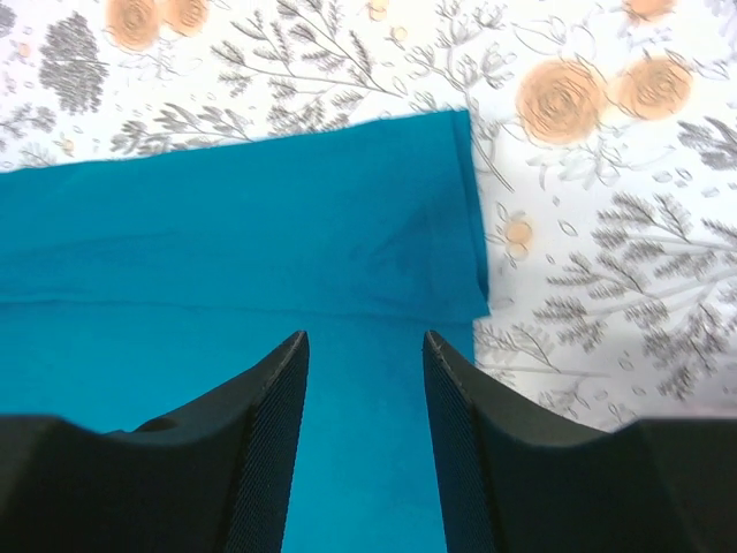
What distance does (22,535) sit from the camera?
0.107 feet

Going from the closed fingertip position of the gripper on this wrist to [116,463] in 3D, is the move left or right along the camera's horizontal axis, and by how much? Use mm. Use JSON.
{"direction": "left", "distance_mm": 23}

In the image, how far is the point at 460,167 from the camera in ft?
0.773

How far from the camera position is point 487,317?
0.246 meters

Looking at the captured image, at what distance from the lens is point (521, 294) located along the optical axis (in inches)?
9.46

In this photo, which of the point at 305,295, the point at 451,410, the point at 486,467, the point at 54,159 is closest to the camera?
the point at 486,467

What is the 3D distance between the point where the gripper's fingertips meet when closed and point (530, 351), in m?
0.131

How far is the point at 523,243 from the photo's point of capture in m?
0.236

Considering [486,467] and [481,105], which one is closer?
[486,467]

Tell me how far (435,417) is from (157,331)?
0.855 ft

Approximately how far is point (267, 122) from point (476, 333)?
172 millimetres

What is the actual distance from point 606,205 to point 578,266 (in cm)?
3.2

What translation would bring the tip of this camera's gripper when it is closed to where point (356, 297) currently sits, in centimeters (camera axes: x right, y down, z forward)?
(-0.6, -1.0, 11.8)

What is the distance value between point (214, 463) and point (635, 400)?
0.778ft

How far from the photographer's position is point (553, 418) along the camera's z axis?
0.078 metres

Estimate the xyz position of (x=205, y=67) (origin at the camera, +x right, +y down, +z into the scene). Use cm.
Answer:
(-9.9, -13.0, 27.2)

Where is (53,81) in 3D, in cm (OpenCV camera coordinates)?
(-21.8, -13.8, 30.9)

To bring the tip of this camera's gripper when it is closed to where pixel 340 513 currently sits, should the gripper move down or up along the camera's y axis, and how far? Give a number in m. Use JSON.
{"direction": "down", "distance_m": 0.135}

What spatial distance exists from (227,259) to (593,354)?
0.221 metres

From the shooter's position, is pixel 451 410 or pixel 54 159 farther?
pixel 54 159

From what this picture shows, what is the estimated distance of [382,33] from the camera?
238 millimetres

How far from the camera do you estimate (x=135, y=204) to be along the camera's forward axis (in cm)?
30.4

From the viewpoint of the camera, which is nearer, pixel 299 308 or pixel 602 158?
pixel 602 158

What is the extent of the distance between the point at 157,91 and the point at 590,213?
10.52 inches

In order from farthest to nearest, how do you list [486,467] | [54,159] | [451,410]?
[54,159]
[451,410]
[486,467]

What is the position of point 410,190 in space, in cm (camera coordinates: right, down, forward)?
(2.3, -4.9, 24.5)

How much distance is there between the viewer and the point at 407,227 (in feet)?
0.820
